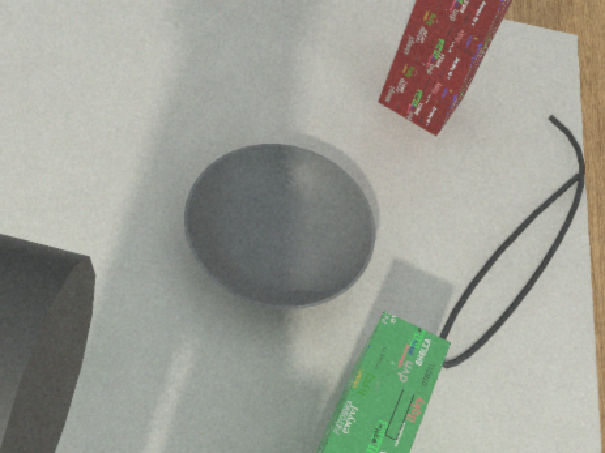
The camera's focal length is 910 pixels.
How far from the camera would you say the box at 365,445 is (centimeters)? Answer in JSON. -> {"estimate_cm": 63.2}
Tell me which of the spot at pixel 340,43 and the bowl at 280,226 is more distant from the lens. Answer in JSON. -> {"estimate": "spot at pixel 340,43"}
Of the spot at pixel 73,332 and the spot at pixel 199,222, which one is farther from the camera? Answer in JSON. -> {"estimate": "spot at pixel 199,222"}
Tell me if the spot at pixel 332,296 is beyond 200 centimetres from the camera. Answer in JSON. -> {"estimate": false}
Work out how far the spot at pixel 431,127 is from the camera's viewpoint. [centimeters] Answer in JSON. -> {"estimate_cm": 90.5}
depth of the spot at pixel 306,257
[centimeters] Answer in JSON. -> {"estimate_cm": 81.1}
